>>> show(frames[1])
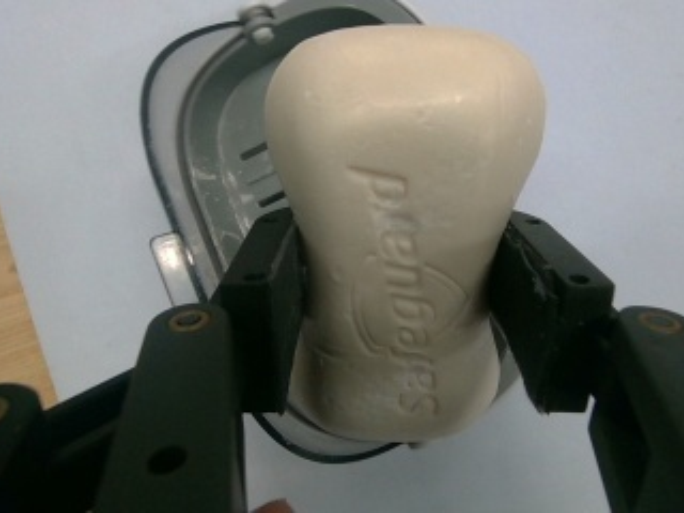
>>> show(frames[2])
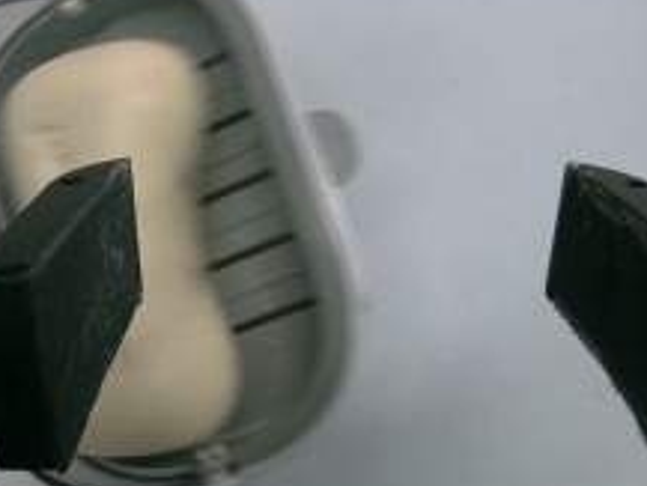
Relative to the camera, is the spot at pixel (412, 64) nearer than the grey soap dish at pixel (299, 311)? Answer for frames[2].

No

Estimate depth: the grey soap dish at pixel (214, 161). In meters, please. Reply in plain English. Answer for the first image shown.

Looking through the camera, the grey soap dish at pixel (214, 161) is about 0.144 m away.

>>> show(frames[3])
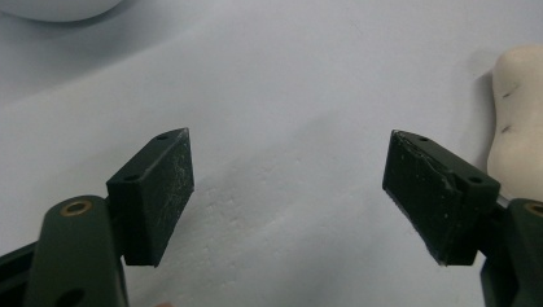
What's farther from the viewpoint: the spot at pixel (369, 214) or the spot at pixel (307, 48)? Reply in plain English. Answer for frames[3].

Checking the spot at pixel (369, 214) against the spot at pixel (307, 48), the farther from the camera turns out to be the spot at pixel (307, 48).

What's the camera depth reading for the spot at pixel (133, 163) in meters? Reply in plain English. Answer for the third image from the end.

The distance from the camera to the spot at pixel (133, 163) is 0.186 m.

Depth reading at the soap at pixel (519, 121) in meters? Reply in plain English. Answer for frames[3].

The picture puts the soap at pixel (519, 121) at a depth of 0.137 m.

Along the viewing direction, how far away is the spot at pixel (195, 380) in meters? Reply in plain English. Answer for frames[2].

Seen from the camera, the spot at pixel (195, 380) lies at a depth of 0.144 m.

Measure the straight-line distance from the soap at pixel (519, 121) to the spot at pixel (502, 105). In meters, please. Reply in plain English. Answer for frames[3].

The actual distance between the soap at pixel (519, 121) and the spot at pixel (502, 105) is close to 0.017 m.

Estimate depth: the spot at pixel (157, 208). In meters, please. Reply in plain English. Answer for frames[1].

The spot at pixel (157, 208) sits 0.186 m from the camera.

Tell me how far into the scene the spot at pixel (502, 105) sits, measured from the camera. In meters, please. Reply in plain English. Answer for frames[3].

The depth at the spot at pixel (502, 105) is 0.150 m.

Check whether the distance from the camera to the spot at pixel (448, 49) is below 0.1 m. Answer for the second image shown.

No

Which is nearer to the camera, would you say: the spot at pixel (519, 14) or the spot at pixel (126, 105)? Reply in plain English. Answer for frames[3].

Of the spot at pixel (519, 14) and the spot at pixel (126, 105), the camera is closer to the spot at pixel (126, 105).

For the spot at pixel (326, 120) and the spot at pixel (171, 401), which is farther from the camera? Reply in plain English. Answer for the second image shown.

Of the pair the spot at pixel (326, 120) and the spot at pixel (171, 401), the one farther out is the spot at pixel (326, 120).

